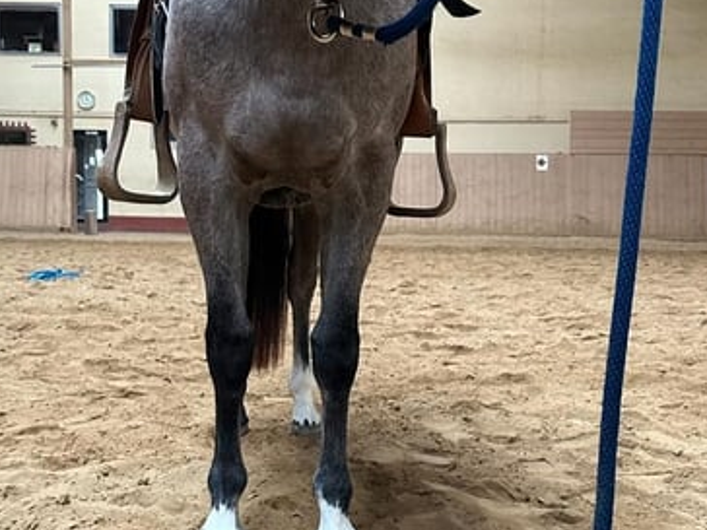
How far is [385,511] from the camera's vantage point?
2.04 meters

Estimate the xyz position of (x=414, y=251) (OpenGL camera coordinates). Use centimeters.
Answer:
(61, 13, -883)

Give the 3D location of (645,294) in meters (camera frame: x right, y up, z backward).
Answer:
(1.97, -0.20, -5.95)

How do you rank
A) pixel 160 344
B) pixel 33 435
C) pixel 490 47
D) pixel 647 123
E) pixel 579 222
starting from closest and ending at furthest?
pixel 647 123 < pixel 33 435 < pixel 160 344 < pixel 579 222 < pixel 490 47

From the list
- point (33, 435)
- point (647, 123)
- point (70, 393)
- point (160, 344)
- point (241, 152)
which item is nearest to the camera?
point (647, 123)

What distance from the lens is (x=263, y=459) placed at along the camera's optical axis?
2464 mm

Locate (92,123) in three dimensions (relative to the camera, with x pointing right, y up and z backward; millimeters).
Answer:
(-4054, 2188, -13273)

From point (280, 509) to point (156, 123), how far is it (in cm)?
109

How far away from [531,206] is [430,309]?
6.58m

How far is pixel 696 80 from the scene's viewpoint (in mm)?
13282

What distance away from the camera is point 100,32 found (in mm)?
13431

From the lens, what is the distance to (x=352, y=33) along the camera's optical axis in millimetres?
1562

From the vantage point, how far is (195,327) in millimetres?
4396

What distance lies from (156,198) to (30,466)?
1.02 meters

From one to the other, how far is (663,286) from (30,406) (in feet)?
16.2

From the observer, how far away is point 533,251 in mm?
9113

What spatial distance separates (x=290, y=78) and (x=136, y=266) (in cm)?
563

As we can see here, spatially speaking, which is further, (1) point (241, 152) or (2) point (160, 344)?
(2) point (160, 344)

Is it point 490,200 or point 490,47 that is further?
point 490,47

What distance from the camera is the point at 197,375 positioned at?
3363mm

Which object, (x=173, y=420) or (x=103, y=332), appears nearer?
(x=173, y=420)

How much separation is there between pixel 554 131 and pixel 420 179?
10.7 feet

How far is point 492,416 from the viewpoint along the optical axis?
9.67ft
